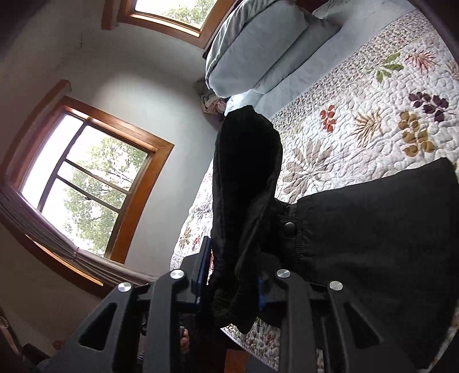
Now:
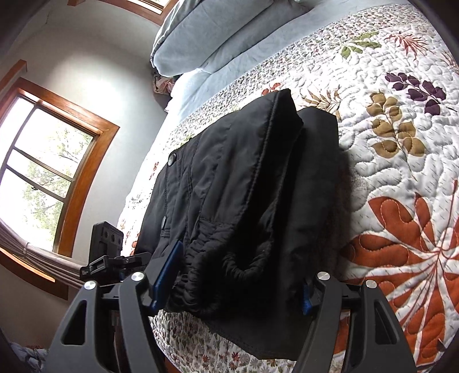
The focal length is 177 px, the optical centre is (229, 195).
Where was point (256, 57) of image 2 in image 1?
[305, 79]
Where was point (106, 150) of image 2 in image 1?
[162, 167]
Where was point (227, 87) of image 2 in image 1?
[285, 108]
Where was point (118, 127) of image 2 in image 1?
[173, 145]
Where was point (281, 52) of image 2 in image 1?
[328, 76]
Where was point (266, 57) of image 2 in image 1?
[315, 80]
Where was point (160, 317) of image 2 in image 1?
hidden
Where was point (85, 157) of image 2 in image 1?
[141, 172]
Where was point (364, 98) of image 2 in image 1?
[396, 117]
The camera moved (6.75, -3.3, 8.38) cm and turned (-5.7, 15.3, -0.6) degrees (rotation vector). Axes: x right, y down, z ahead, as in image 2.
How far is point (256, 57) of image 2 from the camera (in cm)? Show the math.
Match in image 1: (305, 79)
Lens distortion: too large to triangulate
Depth by eye ~ 47.1 cm
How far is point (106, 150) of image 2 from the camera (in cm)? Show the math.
Match in image 1: (162, 167)
Lens distortion: too large to triangulate
Depth by eye ~ 129.6 cm
